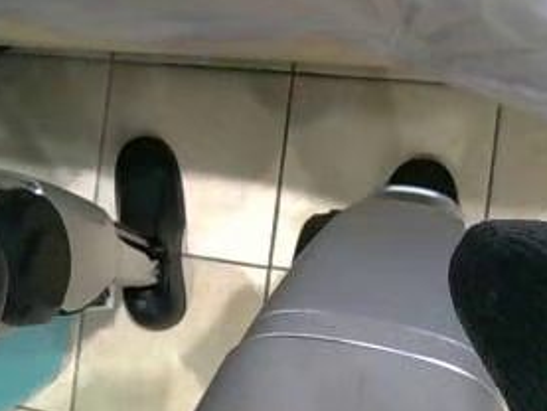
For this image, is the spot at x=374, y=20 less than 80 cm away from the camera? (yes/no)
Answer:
Yes
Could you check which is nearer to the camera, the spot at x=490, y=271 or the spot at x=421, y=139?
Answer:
The spot at x=490, y=271
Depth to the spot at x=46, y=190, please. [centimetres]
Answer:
46.3 cm
